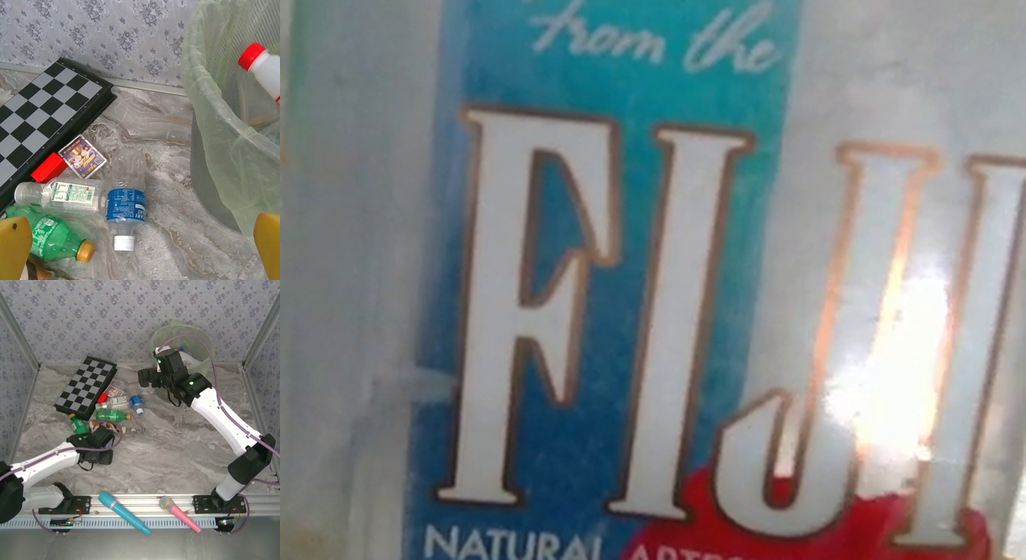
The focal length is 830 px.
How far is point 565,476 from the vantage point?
0.06 metres

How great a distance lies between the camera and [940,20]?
0.06m

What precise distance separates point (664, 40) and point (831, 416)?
2.8 centimetres

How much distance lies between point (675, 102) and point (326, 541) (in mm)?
40

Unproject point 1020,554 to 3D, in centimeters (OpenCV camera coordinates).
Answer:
(6.0, 4.5, 14.6)

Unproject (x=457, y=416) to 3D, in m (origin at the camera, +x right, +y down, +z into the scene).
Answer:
(-0.013, 0.009, 0.056)

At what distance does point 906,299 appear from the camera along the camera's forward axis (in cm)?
6.0

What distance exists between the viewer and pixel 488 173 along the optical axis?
5.5 cm

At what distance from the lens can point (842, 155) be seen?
0.191 feet

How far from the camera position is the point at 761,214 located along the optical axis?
58 millimetres

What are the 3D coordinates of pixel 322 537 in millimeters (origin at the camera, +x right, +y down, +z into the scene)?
(-24, 19, 58)

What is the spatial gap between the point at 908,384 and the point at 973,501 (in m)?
0.01

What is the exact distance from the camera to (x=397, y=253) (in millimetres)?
55

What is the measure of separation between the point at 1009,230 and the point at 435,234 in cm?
4.0

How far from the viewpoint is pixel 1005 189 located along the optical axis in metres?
0.06

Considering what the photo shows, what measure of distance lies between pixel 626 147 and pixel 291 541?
38mm

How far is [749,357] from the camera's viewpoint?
0.06 m

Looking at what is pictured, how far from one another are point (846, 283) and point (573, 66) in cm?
2.4
